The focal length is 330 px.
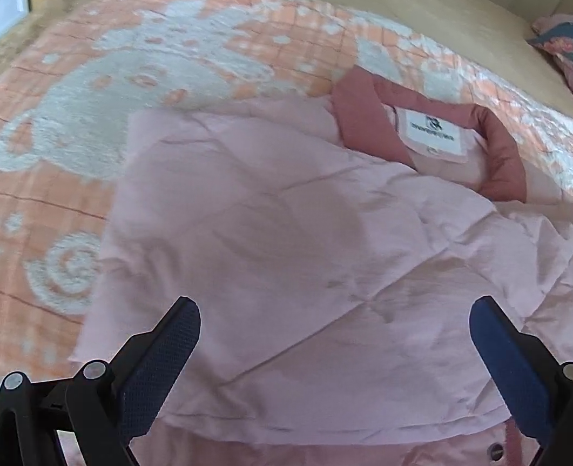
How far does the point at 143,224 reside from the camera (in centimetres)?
17.0

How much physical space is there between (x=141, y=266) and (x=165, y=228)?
0.079ft

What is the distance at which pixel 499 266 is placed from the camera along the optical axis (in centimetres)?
18.7

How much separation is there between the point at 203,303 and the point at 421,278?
0.386ft

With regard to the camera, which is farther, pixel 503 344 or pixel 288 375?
pixel 288 375

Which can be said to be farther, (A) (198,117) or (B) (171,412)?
(A) (198,117)

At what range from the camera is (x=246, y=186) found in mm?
184

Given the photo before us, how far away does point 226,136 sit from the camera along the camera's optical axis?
0.654 feet

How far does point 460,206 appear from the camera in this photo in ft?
0.671

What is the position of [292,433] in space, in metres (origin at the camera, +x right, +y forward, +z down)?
(0.000, 0.141, 0.097)

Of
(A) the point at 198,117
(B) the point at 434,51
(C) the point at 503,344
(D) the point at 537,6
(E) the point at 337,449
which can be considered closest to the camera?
(C) the point at 503,344

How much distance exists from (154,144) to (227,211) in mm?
70

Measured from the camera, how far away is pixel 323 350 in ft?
0.500

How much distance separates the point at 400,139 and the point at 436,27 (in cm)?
52.6

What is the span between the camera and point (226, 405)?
0.457 feet

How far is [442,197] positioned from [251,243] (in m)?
0.130

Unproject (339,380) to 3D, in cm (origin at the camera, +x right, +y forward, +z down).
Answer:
(2.3, 14.7, 7.1)

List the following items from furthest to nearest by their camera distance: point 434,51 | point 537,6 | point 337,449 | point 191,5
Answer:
point 537,6, point 434,51, point 191,5, point 337,449

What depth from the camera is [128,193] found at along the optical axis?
17.7cm

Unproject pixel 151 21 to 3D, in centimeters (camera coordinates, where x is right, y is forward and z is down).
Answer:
(-19.4, 35.8, -27.7)

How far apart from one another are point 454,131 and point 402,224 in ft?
0.674

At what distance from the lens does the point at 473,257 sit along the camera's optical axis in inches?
7.39

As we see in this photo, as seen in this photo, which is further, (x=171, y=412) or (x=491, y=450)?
(x=491, y=450)
